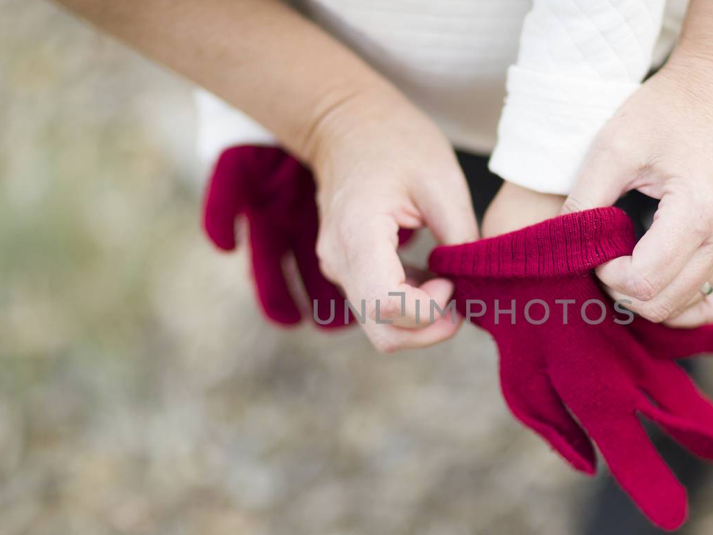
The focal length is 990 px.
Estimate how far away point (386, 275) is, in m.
0.395
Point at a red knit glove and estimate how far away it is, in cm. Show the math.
Pixel: (589, 353)
Endpoints: (493, 237), (685, 517)
Apparent span = √((685 - 493)² + (517 - 237)²) = 340 px
Real span ≈ 13.9 cm
Depth = focal length × real span / apparent span = 990 × 13.9 / 340 = 40.5 cm
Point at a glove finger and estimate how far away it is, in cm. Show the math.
Pixel: (622, 440)
Endpoints: (565, 366), (678, 526)
Apparent span = √((678 - 565)² + (526 - 366)²) = 196 px
Real span ≈ 8.1 cm
Depth = focal length × real span / apparent span = 990 × 8.1 / 196 = 40.9 cm
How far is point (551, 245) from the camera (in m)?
0.380
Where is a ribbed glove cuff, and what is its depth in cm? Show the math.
Pixel: (542, 248)
Endpoints: (429, 266), (631, 232)
Apparent span = √((631 - 429)² + (266 - 232)²) = 205 px
Real span ≈ 7.9 cm
Depth = focal length × real span / apparent span = 990 × 7.9 / 205 = 38.2 cm
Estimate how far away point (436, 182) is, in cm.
41.4
